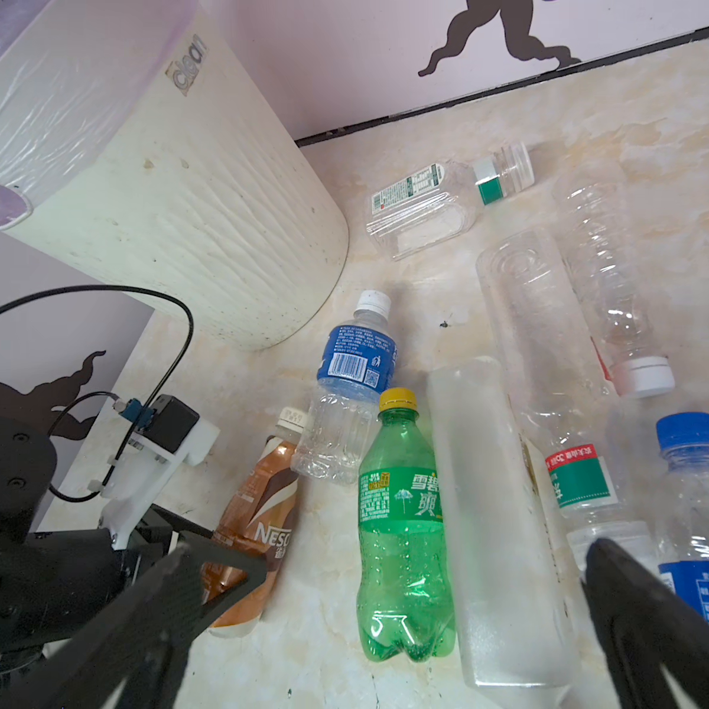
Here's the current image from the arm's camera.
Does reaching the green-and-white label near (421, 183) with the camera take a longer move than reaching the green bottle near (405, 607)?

yes

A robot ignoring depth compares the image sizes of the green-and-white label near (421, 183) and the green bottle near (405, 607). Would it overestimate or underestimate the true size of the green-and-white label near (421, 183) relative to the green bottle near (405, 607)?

underestimate

